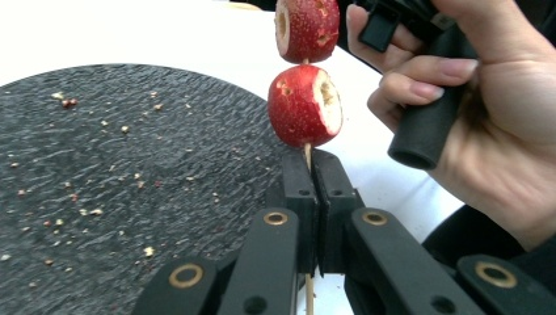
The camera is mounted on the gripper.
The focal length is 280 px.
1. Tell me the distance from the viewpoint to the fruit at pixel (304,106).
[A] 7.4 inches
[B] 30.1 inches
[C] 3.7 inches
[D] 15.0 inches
[C]
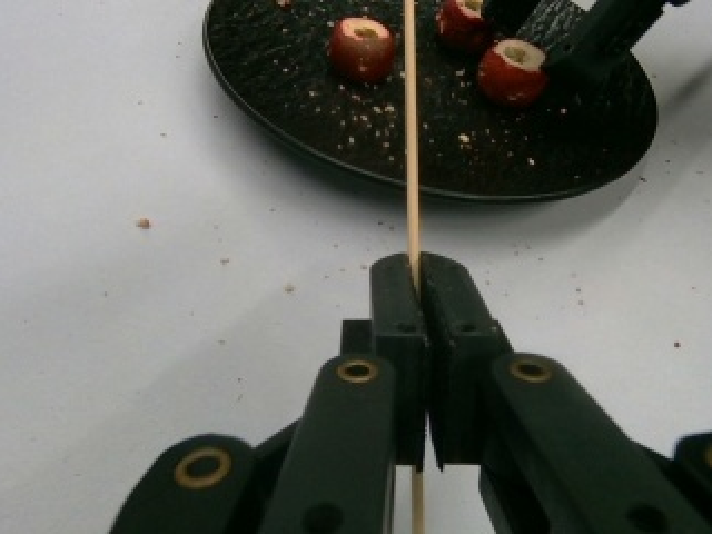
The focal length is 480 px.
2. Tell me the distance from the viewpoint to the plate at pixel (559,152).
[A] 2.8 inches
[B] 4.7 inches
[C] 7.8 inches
[C]
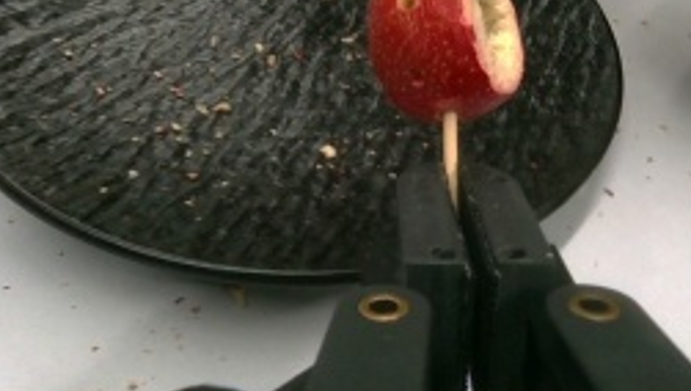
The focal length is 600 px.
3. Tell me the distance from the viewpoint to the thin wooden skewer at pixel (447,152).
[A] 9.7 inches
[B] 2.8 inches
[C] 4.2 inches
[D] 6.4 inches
[C]
